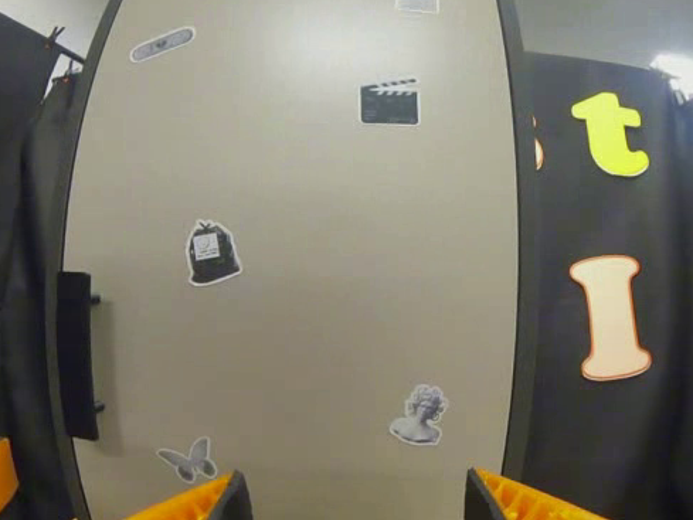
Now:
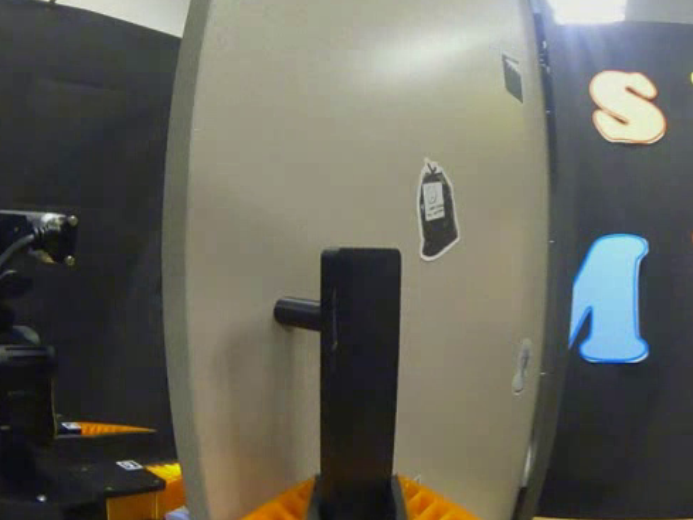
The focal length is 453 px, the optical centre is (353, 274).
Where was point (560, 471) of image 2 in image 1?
hidden
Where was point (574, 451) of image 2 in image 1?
hidden
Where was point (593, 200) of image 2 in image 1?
hidden
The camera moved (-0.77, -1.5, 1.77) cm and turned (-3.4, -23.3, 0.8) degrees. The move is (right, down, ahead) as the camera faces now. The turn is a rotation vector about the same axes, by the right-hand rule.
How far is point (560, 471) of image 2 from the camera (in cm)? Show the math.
Match in image 1: hidden, so can't triangulate
Depth ≈ 69.6 cm
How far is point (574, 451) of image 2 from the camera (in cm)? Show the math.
Match in image 1: hidden, so can't triangulate
Depth ≈ 69.6 cm
